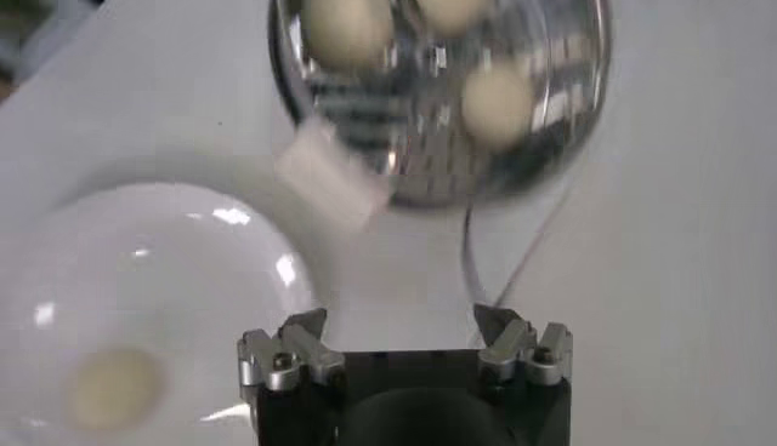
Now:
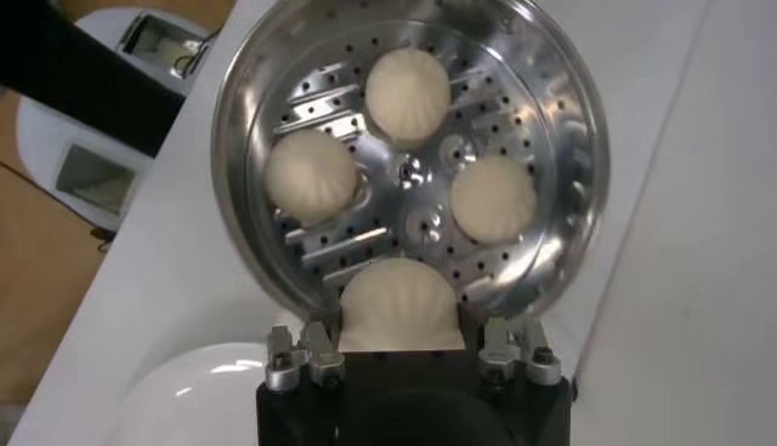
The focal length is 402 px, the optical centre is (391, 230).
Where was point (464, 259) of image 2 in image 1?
[461, 151]
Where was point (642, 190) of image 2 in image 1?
[586, 161]
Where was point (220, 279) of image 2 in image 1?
[188, 121]
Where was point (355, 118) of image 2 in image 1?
out of view
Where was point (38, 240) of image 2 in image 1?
out of view
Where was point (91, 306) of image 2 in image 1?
[18, 104]
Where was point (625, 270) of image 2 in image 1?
[557, 223]
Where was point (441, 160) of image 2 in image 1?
[463, 55]
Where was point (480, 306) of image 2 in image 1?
[467, 194]
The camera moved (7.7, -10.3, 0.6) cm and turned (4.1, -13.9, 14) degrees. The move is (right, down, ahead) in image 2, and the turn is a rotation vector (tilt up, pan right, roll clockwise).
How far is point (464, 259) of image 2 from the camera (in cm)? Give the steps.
Same point in image 1: (461, 151)
Lens distortion: small
Corrected for the turn = (461, 151) rotated by (-4.1, 13.9, -14) degrees = (546, 148)
Disparity in y = 148 - 259 = -111 px
Pixels from centre = 148 - 230 = -82 px
Depth = (focal length · move down - pixels from centre · move ahead) / disparity = (402 · (-10.3) - (-82) · 0.6) / (-111) = (-4140.6 - (-49.2)) / (-111) = -4091.4 / (-111) = 36.9 cm
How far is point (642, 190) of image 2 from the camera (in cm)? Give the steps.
Same point in image 1: (586, 161)
Lens distortion: small
Corrected for the turn = (586, 161) rotated by (-4.1, 13.9, -14) degrees = (696, 117)
Disparity in y = 117 - 190 = -73 px
Pixels from centre = 117 - 230 = -113 px
Depth = (focal length · move down - pixels from centre · move ahead) / disparity = (402 · (-10.3) - (-113) · 0.6) / (-73) = (-4140.6 - (-67.8)) / (-73) = -4072.8 / (-73) = 55.8 cm
